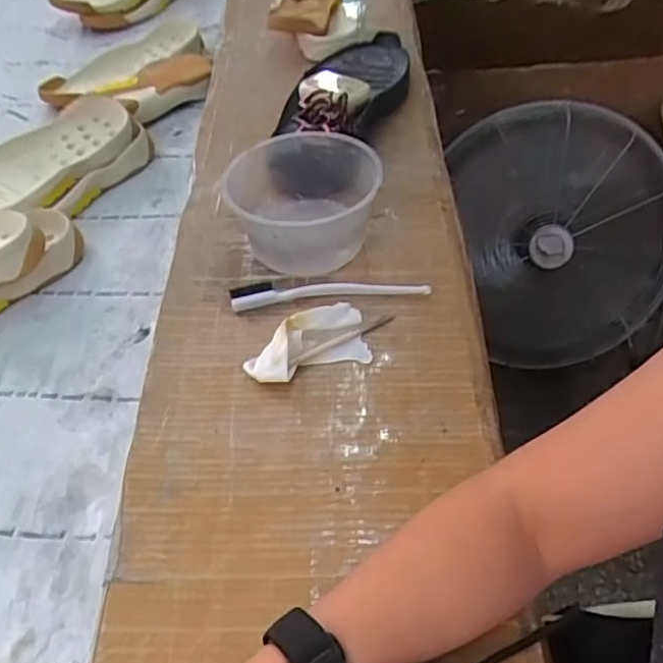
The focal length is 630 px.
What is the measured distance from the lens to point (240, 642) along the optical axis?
36.9 centimetres

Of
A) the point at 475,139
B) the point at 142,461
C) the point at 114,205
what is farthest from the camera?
the point at 475,139

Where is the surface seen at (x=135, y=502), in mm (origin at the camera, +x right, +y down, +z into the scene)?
(-134, 117, 428)

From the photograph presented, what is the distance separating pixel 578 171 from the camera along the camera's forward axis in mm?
1215

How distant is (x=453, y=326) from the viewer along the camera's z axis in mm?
531

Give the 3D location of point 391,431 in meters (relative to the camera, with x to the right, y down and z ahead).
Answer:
(0.044, 0.073, 0.461)

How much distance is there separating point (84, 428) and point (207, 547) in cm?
17.1

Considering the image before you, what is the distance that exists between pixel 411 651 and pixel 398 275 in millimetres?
327

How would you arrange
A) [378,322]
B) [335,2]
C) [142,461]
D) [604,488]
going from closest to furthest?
[604,488]
[142,461]
[378,322]
[335,2]

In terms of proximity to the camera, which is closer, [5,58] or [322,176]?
[322,176]

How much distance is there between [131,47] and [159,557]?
0.912 meters

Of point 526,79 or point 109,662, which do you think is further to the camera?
point 526,79

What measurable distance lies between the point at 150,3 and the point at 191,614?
1.058m

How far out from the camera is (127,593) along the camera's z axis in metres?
0.387

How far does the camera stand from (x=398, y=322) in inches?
20.91

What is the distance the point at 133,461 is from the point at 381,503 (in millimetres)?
178

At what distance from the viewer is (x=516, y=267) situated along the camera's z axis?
4.010 feet

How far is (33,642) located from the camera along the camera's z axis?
40.0 cm

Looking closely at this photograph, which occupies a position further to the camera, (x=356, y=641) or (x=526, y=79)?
(x=526, y=79)

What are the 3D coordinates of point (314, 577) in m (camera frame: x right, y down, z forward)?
(-0.011, 0.154, 0.393)

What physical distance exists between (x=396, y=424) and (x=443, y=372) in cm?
6.2

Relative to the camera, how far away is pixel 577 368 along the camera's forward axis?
1285 mm

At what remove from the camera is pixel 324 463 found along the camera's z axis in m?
0.446
